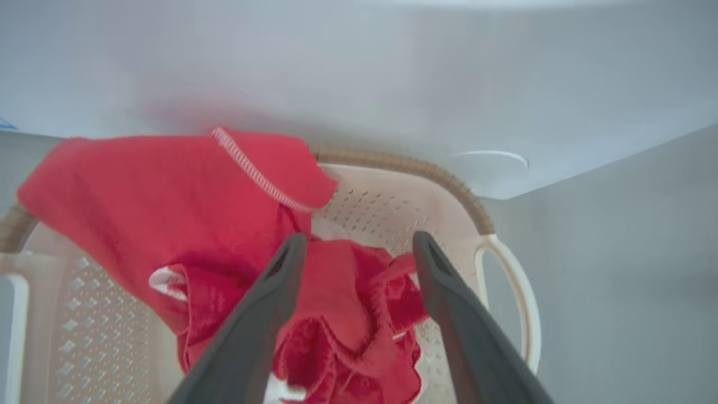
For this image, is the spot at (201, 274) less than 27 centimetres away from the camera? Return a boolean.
True
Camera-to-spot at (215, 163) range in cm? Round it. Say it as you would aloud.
Eighteen centimetres
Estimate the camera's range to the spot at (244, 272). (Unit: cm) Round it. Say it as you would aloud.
Twenty centimetres
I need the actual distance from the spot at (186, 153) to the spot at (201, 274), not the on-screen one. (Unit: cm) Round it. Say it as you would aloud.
Eight centimetres
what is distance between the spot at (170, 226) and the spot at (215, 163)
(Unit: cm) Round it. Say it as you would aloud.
Five centimetres
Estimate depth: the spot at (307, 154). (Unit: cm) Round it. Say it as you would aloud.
Nineteen centimetres
